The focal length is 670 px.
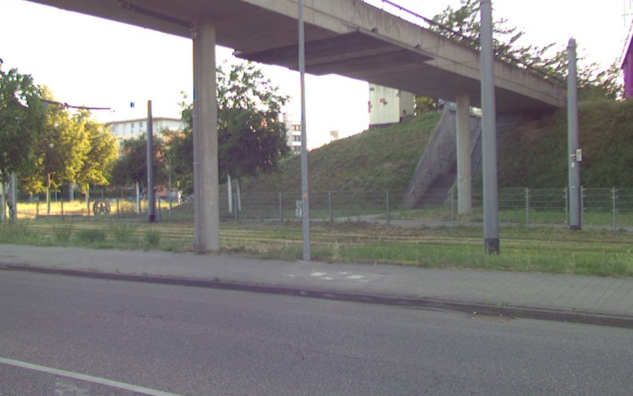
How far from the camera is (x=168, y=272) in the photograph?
13.1 metres

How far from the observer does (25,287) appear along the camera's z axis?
1112 cm

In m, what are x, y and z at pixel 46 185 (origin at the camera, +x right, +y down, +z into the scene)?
(-21.92, -0.98, 52.09)

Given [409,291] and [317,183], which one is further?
[317,183]

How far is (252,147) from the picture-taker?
110ft

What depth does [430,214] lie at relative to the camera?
105 feet

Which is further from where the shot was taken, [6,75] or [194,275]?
[6,75]

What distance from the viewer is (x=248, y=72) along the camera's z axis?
34621mm

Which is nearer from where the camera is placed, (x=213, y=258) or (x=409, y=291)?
(x=409, y=291)

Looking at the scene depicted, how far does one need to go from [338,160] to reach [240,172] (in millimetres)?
11959

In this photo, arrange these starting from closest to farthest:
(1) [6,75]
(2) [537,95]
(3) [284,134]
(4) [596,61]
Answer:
(1) [6,75] → (3) [284,134] → (2) [537,95] → (4) [596,61]

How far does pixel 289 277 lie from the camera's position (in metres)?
12.1

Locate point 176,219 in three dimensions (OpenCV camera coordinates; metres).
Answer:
(-8.16, 1.20, 38.44)

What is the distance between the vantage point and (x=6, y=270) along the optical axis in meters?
14.1

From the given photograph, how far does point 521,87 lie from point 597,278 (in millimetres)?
24402

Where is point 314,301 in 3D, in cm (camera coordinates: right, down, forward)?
(-5, 149, 1007)

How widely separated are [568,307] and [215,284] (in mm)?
5495

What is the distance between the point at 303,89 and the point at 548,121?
95.3 ft

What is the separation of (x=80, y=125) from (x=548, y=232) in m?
40.4

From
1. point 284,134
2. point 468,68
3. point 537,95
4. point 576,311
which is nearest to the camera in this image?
point 576,311

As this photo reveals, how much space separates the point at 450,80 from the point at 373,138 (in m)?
17.1

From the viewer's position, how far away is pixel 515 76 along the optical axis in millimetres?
33776

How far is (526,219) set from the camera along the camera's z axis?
27416 millimetres
